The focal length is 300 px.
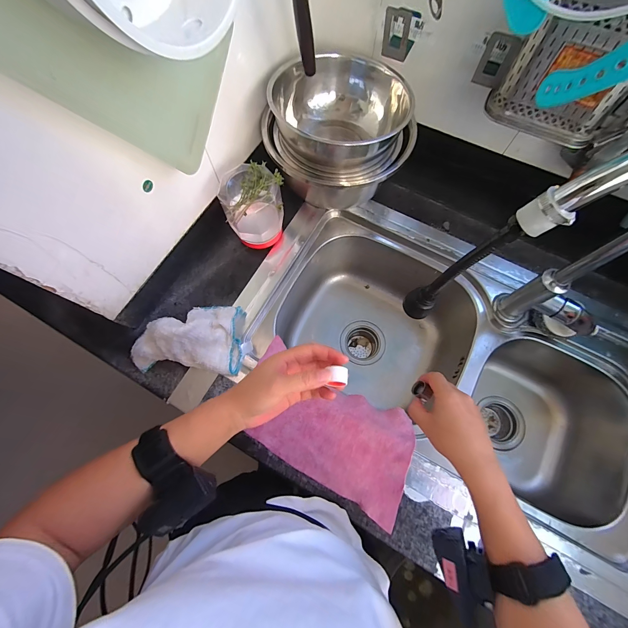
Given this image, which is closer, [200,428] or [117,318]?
[200,428]

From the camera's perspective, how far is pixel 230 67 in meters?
0.448

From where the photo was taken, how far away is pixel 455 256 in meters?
0.594

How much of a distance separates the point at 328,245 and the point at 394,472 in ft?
1.450

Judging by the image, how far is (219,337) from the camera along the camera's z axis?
0.496 m

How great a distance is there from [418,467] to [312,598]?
294 millimetres

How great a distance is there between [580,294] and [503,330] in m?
0.183

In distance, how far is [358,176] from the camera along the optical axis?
1.836 ft

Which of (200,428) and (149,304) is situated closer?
(200,428)

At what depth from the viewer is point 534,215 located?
247mm

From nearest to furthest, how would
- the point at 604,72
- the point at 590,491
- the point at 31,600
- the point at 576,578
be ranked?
the point at 31,600 < the point at 604,72 < the point at 576,578 < the point at 590,491

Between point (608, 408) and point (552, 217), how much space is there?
61.3cm

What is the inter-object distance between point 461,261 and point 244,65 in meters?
0.453

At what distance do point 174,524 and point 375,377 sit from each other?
1.701 ft

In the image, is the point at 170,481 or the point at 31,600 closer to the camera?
the point at 31,600

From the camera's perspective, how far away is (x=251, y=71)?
0.489 metres

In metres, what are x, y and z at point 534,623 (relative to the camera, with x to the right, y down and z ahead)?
(0.183, 0.258, 0.249)

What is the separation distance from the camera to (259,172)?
491 millimetres

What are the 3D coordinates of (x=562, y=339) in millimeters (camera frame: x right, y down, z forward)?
(459, 46, 551)

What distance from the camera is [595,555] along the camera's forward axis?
0.451m

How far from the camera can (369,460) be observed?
47.5cm

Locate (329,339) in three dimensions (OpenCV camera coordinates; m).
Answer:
(0.040, 0.064, 0.750)

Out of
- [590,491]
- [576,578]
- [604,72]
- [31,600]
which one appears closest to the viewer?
[31,600]
